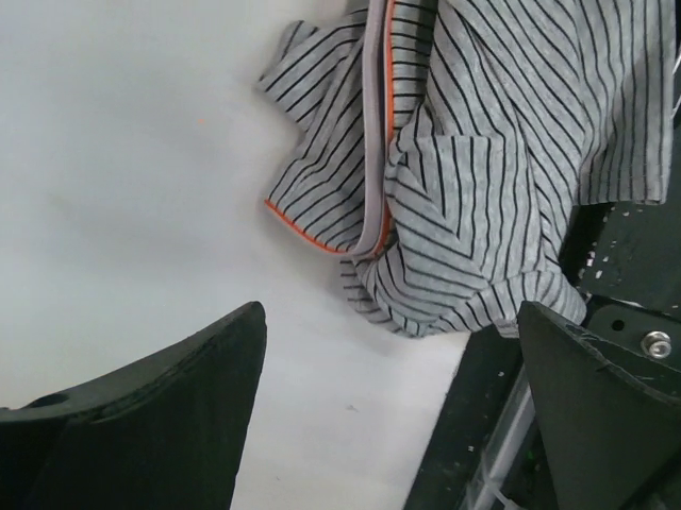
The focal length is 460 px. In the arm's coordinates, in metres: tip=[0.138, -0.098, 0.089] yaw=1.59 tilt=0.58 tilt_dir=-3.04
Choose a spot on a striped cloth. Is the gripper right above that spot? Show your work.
Striped cloth: pixel (529, 84)
Where the gripper would land: (399, 276)
Offset right in the picture ≈ 0.049 m
Offset up in the picture ≈ 0.073 m
Picture right, in the arm's axes = (cos(yaw), sin(yaw)) = (cos(1.59), sin(1.59)) = (-0.019, 1.000)
Picture up, in the arm's axes = (-sin(yaw), cos(yaw)) = (-1.000, -0.019)
Move = offset right × picture right + offset up × picture up = 0.049 × (-0.019, 1.000) + 0.073 × (-1.000, -0.019) = (-0.074, 0.048) m
Goal = tip + move = (0.138, -0.098) + (-0.074, 0.048) = (0.064, -0.050) m
Distance to move = √((-0.074)² + 0.048²) = 0.088 m
Lined up (within 0.02 m)? 0.088 ≥ 0.02, so no
